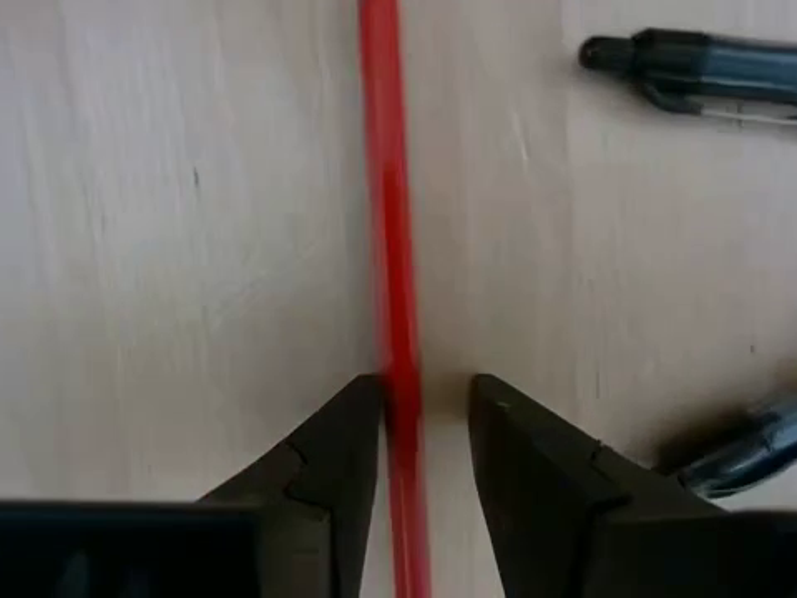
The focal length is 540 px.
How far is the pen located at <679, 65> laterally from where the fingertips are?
Right: 4.3 centimeters
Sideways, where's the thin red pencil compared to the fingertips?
Left: 0.9 centimeters
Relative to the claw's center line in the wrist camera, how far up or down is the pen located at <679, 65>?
Up: 6.3 centimeters
